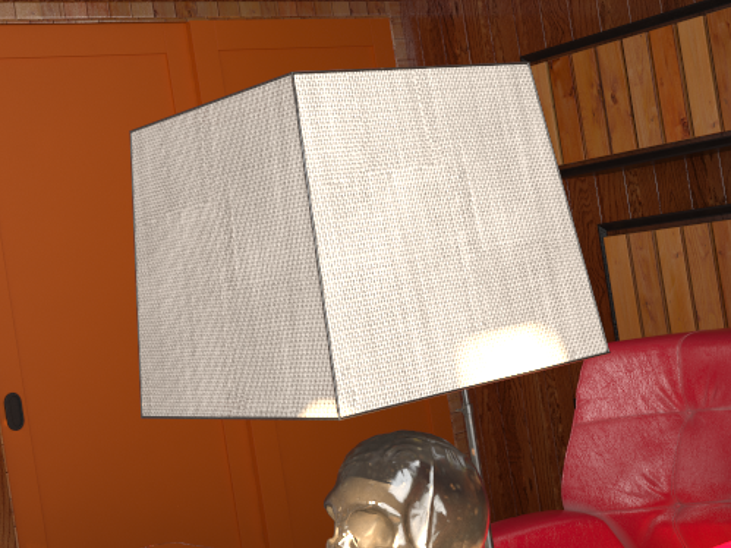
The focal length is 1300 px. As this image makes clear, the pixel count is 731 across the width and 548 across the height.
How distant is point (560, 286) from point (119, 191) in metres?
3.06

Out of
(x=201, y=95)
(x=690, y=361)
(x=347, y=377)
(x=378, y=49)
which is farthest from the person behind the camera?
(x=378, y=49)

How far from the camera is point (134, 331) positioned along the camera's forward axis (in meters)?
4.06

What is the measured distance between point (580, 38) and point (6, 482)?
2095mm

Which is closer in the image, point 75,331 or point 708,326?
point 708,326

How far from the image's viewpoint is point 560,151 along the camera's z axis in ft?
12.8

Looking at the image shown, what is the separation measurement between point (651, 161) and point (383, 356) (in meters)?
2.83

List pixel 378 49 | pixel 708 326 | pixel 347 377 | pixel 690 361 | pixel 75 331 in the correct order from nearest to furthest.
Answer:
pixel 347 377, pixel 690 361, pixel 708 326, pixel 75 331, pixel 378 49

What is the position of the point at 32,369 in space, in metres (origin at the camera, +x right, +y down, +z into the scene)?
(-0.99, 0.29, 3.84)

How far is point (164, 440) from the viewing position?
4.10 m

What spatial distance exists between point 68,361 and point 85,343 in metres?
0.08

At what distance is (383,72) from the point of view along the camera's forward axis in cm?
109

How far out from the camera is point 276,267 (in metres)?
1.06

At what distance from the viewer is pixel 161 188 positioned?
47.1 inches

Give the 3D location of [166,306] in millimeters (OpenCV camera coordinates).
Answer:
(-185, 30, 1198)

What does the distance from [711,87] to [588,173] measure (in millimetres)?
533

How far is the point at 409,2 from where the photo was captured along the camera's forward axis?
15.6 ft

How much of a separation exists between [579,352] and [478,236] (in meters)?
0.15

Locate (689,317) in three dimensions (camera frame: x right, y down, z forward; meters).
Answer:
(0.88, 0.12, 3.60)

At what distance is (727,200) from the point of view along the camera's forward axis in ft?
12.6

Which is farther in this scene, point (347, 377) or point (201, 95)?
point (201, 95)

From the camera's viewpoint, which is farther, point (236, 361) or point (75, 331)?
point (75, 331)

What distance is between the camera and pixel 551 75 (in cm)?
386
